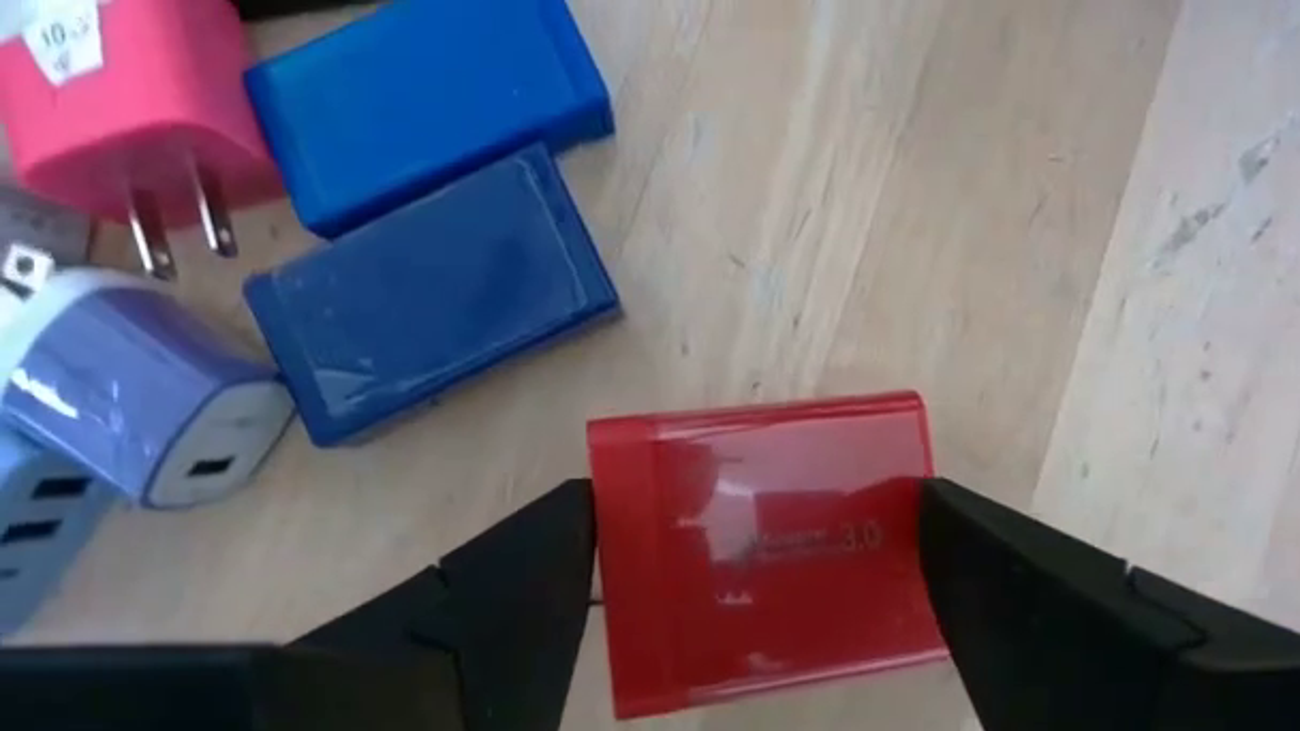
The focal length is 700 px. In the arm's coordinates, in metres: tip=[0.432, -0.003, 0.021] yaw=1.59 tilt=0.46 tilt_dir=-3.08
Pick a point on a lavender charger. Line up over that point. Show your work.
Lavender charger: at (129, 396)
Going straight down, the gripper lands at: (754, 506)
Offset right in the picture ~ -0.092 m
Offset up in the picture ~ 0.017 m
Picture right, in the arm's axes = (cos(yaw), sin(yaw)) = (cos(1.59), sin(1.59)) = (-0.019, 1.000)
Picture up, in the arm's axes = (-sin(yaw), cos(yaw)) = (-1.000, -0.019)
Move = offset right * picture right + offset up * picture up = -0.092 * (-0.019, 1.000) + 0.017 * (-1.000, -0.019) = (-0.015, -0.092) m
Target = tip + move = (0.432, -0.003) + (-0.015, -0.092) = (0.417, -0.095) m
Distance to move = sqrt((-0.015)**2 + (-0.092)**2) = 0.093 m
Lined up already (within 0.02 m)? 0.093 >= 0.02, so no
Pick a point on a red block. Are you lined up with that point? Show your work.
Red block: at (760, 543)
Going straight down, the gripper lands at: (754, 506)
Offset right in the picture ~ 0.000 m
Offset up in the picture ~ -0.004 m
Picture right, in the arm's axes = (cos(yaw), sin(yaw)) = (cos(1.59), sin(1.59)) = (-0.019, 1.000)
Picture up, in the arm's axes = (-sin(yaw), cos(yaw)) = (-1.000, -0.019)
Move = offset right * picture right + offset up * picture up = 0.000 * (-0.019, 1.000) + (-0.004) * (-1.000, -0.019) = (0.004, 0.000) m
Target = tip + move = (0.432, -0.003) + (0.004, 0.000) = (0.436, -0.003) m
Distance to move = sqrt(0.004**2 + 0.000**2) = 0.004 m
Lined up (within 0.02 m)? 0.004 < 0.02, so yes
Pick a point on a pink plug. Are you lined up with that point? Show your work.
Pink plug: at (118, 97)
Going straight down, the gripper lands at: (754, 506)
Offset right in the picture ~ -0.094 m
Offset up in the picture ~ 0.060 m
Picture right, in the arm's axes = (cos(yaw), sin(yaw)) = (cos(1.59), sin(1.59)) = (-0.019, 1.000)
Picture up, in the arm's axes = (-sin(yaw), cos(yaw)) = (-1.000, -0.019)
Move = offset right * picture right + offset up * picture up = -0.094 * (-0.019, 1.000) + 0.060 * (-1.000, -0.019) = (-0.058, -0.095) m
Target = tip + move = (0.432, -0.003) + (-0.058, -0.095) = (0.374, -0.098) m
Distance to move = sqrt((-0.058)**2 + (-0.095)**2) = 0.111 m
Lined up (within 0.02 m)? 0.111 >= 0.02, so no
